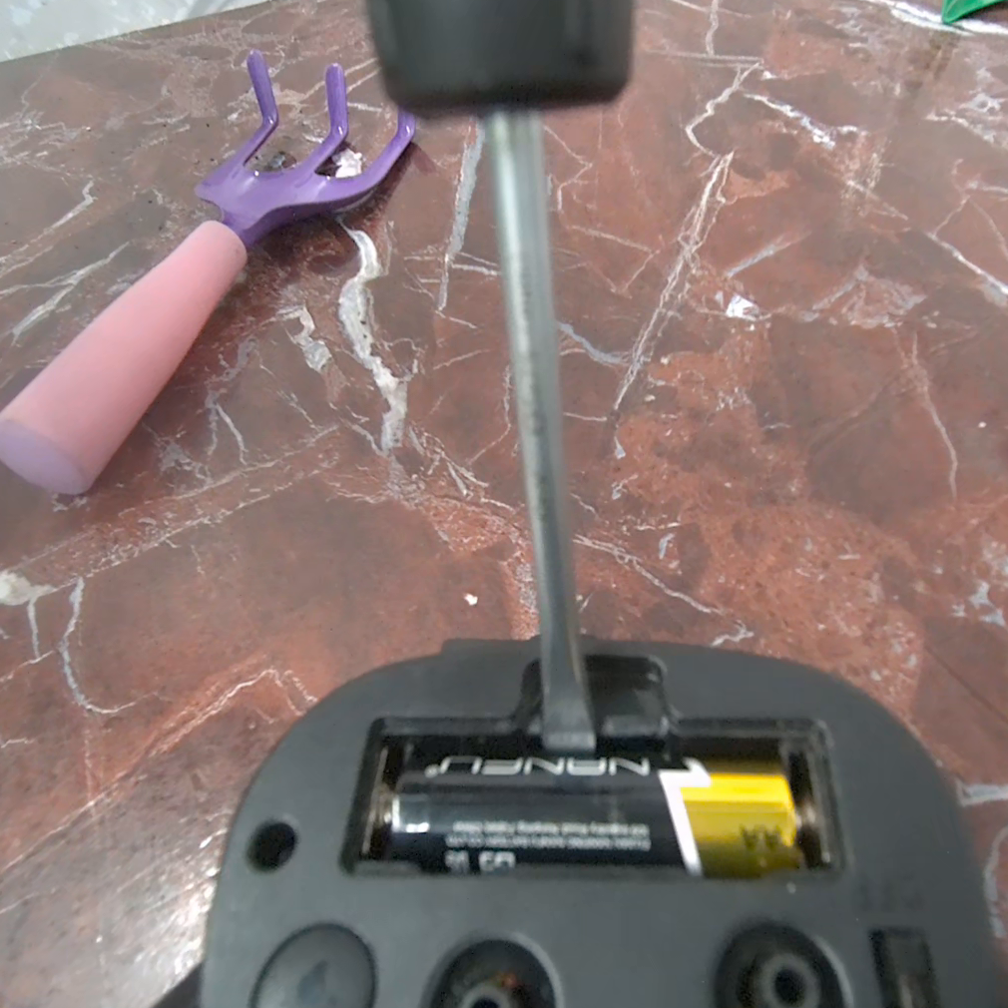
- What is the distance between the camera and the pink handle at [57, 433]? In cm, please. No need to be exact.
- 18 centimeters
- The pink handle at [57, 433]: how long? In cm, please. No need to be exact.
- 10 centimeters
